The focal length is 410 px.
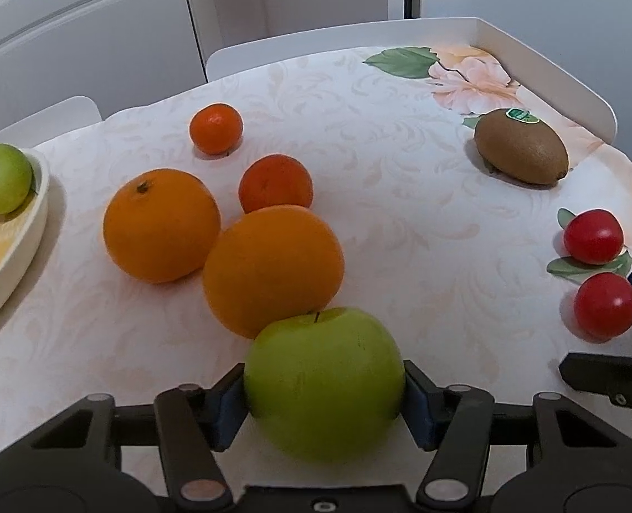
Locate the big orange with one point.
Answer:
(273,269)

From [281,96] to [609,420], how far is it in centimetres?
31.6

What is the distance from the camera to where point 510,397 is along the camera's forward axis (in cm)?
15.1

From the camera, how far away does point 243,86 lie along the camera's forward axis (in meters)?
0.331

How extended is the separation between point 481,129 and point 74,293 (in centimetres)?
26.2

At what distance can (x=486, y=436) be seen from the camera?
0.074 metres

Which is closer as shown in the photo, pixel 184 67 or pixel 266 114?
pixel 266 114

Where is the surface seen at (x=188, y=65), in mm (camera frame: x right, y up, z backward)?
(-364, 546, -1048)

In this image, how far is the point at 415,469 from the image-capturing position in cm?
13.7

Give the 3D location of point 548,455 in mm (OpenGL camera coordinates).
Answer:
(43, -37, -62)

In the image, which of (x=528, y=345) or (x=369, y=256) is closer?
(x=528, y=345)

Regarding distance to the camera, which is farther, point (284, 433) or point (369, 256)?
point (369, 256)

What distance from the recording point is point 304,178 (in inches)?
8.40

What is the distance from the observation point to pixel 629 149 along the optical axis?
639 mm

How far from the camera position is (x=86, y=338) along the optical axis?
185 mm

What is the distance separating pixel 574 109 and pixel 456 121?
10.4cm

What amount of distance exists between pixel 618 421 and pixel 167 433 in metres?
0.177

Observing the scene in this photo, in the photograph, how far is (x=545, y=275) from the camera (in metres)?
0.189

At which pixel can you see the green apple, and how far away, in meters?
(323,388), 0.110 meters
